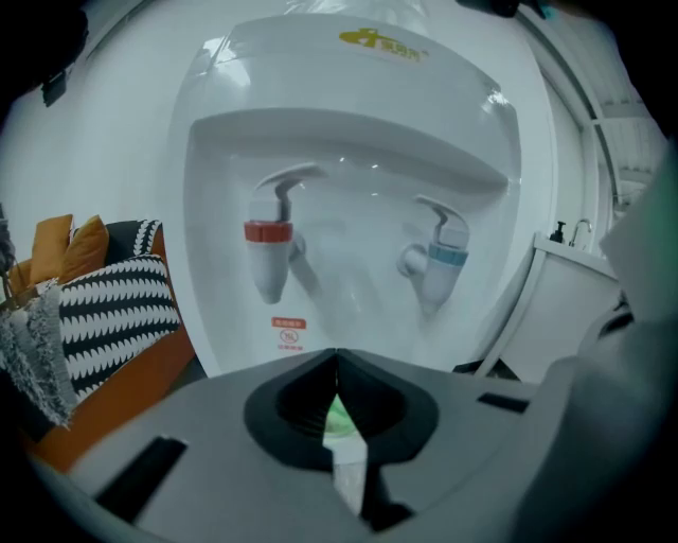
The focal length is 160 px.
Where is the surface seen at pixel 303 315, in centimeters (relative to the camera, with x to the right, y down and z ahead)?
(-3.2, 4.2, 14.3)

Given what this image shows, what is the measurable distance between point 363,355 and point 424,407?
0.05 m

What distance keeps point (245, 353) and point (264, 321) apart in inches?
1.88

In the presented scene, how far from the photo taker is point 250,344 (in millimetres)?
145

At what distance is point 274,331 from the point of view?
145 millimetres

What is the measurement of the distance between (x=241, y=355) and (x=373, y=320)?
0.14m

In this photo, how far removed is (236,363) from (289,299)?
0.329 ft

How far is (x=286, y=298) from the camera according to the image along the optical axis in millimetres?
136

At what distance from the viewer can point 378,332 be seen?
0.515 ft

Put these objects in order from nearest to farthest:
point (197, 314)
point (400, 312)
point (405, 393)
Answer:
point (405, 393), point (197, 314), point (400, 312)

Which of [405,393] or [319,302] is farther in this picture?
[319,302]

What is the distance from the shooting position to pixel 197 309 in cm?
10.7

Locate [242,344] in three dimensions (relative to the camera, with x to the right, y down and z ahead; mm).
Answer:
(-99, 76, 142)

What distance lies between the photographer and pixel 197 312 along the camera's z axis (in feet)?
0.35

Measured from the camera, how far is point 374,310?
0.15 m

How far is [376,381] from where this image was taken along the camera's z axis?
0.207ft

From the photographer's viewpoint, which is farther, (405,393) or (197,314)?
(197,314)
